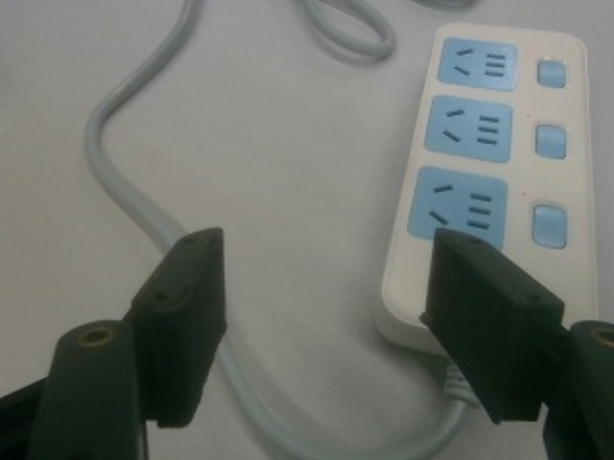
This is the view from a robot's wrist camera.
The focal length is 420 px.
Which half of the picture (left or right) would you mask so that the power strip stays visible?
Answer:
Left.
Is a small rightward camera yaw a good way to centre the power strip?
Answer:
Yes.
